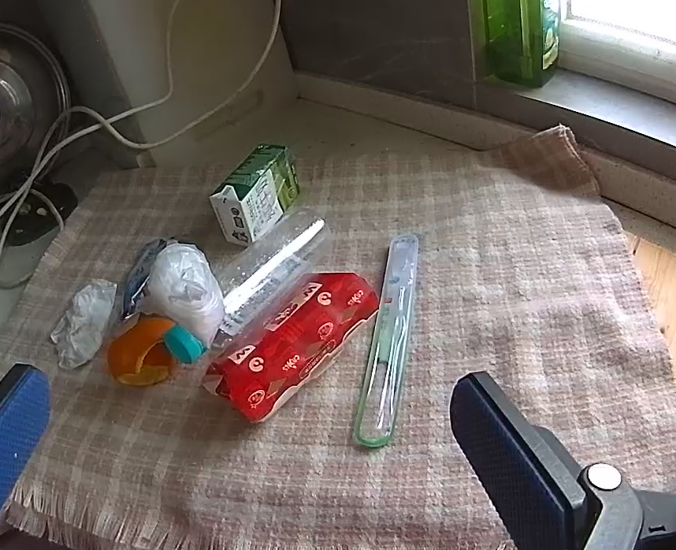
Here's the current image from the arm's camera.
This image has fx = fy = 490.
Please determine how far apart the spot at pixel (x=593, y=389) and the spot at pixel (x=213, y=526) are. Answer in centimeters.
roughly 28.8cm

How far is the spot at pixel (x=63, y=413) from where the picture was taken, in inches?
roughly 15.0in

